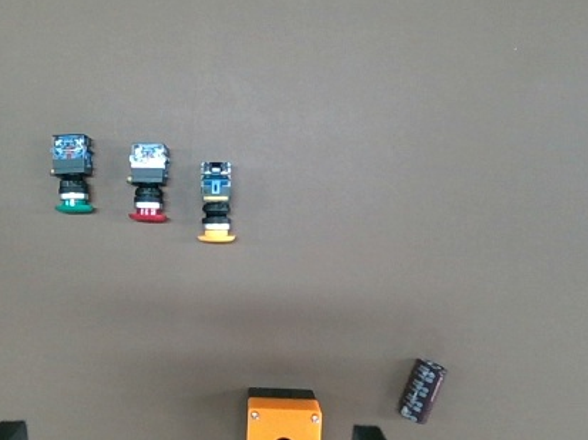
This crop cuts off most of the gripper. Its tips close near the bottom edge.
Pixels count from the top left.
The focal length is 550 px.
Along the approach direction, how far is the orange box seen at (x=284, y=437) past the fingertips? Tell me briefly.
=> 35.4 cm.
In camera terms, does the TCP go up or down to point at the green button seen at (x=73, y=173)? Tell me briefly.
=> Up, toward the green button seen at (x=73, y=173).
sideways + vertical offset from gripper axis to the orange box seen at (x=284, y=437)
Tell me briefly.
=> Move the gripper 6.5 cm right and 17.7 cm down.
